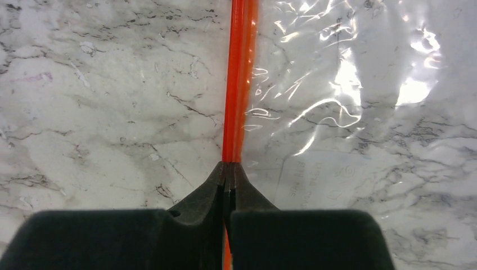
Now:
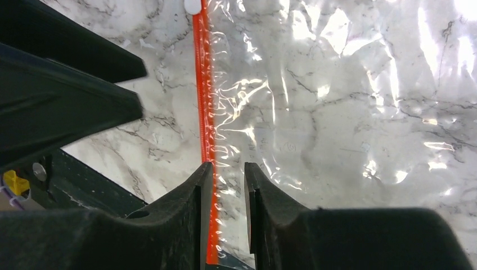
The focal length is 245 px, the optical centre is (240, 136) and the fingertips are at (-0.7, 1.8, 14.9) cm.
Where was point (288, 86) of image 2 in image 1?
[177, 114]
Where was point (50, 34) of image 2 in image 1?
out of view
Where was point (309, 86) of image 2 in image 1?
[202, 110]
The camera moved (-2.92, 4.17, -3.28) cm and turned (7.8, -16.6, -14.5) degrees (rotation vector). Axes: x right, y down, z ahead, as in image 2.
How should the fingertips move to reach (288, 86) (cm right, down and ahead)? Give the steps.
Match in image 1: (177, 114)
Lens distortion: small
Without the rotation = (177, 114) rotated by (-7.8, 16.6, 14.5) degrees = (252, 142)
Parallax in y = 142 - 86 = 56 px
Pixels from centre = 142 - 136 = 6 px
Depth = (focal length * move down - pixels from centre * move ahead) / parallax = (245 * 4.17 - 6 * (-3.28)) / 56 = (1021.65 - (-19.68)) / 56 = 1041.33 / 56 = 18.6 cm
Right of the camera = (x - centre x) * depth / focal length = (288 - 240) * 18.6 / 245 = 3.6 cm
Down from the camera = (y - centre y) * depth / focal length = (86 - 136) * 18.6 / 245 = -3.8 cm
From the fingertips = (right, down, depth) - fingertips = (3.6, -3.8, 18.6) - (-0.7, 1.8, 14.9) = (4.3, -5.6, 3.7) cm
Would closing now pinch that exact spot? no
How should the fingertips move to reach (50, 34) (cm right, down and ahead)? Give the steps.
Match in image 1: out of view, so can't triangulate
Depth by eye ≈ 13.1 cm
Right of the camera ≈ -10.3 cm
Down from the camera ≈ -5.6 cm
From the fingertips = (right, down, depth) - fingertips = (-10.3, -5.6, 13.1) - (-0.7, 1.8, 14.9) = (-9.6, -7.4, -1.8) cm
Would closing now pinch that exact spot? no
